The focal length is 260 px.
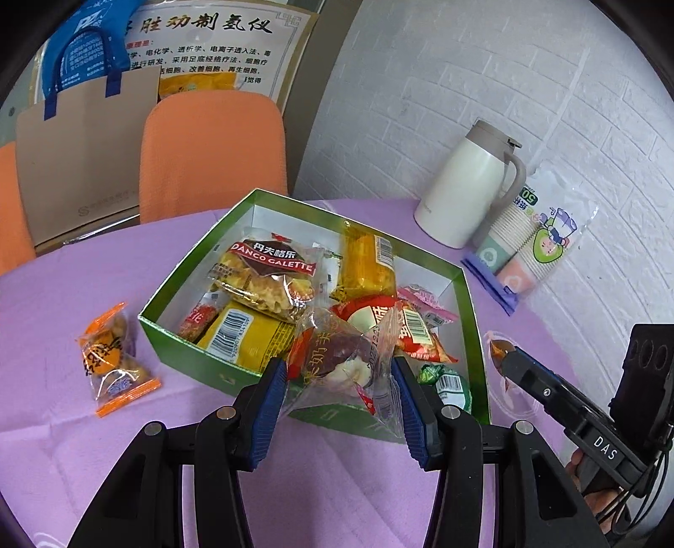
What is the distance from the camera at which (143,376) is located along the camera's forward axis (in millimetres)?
150

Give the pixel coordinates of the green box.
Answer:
[191,337]

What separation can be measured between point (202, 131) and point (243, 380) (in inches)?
20.68

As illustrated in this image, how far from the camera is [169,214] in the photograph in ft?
1.49

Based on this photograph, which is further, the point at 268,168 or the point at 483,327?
the point at 268,168

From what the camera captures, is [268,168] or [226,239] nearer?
[226,239]

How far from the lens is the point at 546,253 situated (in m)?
0.32

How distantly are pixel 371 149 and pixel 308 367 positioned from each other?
72.3 centimetres

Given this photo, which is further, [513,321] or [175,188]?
[175,188]

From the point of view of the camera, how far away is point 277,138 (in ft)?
1.72

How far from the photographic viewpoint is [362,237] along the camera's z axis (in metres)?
0.26

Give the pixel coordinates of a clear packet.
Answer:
(337, 358)

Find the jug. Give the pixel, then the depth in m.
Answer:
[463,189], 0.386 m

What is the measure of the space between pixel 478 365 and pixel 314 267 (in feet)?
0.56

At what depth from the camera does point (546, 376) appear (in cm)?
11.4

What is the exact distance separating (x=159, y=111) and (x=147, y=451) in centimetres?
58.1

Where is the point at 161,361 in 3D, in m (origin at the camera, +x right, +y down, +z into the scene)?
(-0.146, 0.053, 0.174)

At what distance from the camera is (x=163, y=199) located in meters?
0.43

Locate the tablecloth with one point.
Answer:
(84,269)

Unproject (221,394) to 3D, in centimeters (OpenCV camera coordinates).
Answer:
(-9.3, 7.8, 18.2)

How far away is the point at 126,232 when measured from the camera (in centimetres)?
24.7
